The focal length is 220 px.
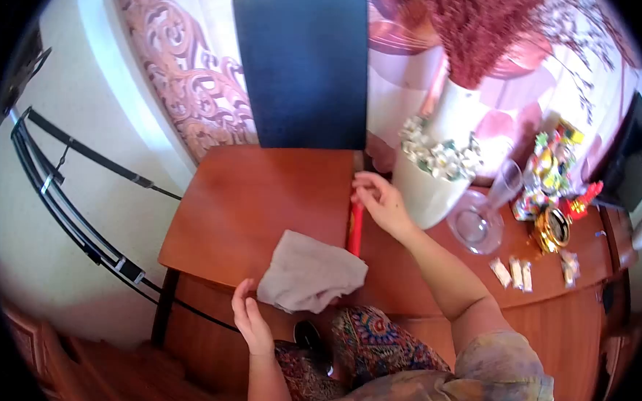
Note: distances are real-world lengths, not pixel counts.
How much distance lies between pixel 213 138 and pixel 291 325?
2.466 feet

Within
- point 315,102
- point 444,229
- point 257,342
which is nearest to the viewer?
point 257,342

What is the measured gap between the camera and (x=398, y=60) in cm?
45.0

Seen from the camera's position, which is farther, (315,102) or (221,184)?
(221,184)

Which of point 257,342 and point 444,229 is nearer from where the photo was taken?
point 257,342

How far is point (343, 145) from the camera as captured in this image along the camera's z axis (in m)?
0.614

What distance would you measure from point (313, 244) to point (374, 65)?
456mm

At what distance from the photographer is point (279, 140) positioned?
611 millimetres

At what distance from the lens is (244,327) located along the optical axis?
0.991ft

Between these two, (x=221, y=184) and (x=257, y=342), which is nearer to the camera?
(x=257, y=342)

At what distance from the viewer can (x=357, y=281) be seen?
1.310ft

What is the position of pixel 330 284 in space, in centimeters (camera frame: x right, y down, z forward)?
(1.6, 15.4, 38.9)

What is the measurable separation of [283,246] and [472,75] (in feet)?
1.478

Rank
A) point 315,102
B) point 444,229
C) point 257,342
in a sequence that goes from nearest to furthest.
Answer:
point 257,342 → point 315,102 → point 444,229

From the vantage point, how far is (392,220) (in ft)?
1.120

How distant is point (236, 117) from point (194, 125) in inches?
8.37

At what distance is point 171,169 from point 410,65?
3.078 feet

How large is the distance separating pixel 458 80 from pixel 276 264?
453mm

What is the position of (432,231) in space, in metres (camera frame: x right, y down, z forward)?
(0.312, 0.086, 0.568)

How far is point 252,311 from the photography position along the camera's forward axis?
311 millimetres

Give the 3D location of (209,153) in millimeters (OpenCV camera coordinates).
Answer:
(-361, -152, 654)

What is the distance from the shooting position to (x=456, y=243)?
1.797 ft

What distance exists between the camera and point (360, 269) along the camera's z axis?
413mm
